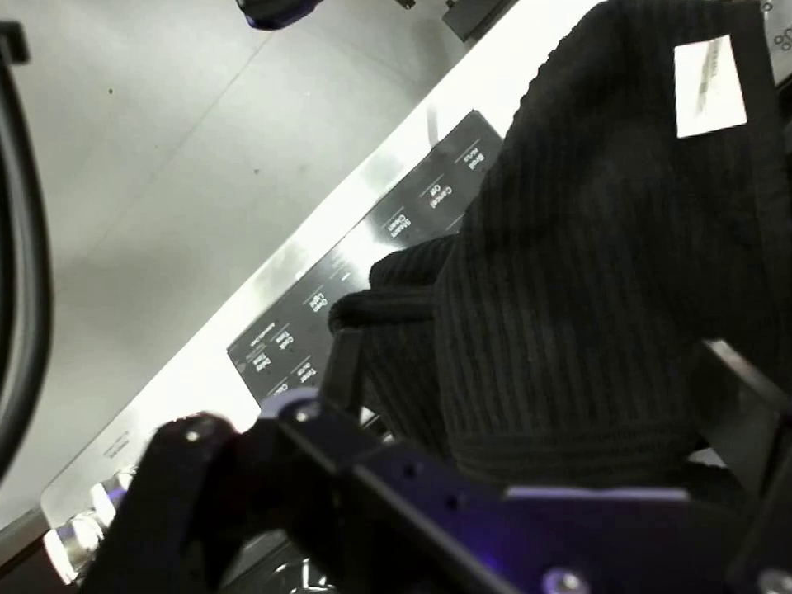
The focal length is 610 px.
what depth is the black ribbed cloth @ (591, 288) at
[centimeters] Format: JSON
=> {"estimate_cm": 24.8}
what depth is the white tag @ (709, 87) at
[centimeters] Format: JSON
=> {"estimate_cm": 26.7}
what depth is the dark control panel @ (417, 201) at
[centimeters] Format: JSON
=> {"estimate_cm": 37.8}
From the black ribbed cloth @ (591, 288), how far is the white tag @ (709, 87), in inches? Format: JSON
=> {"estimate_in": 4.2}
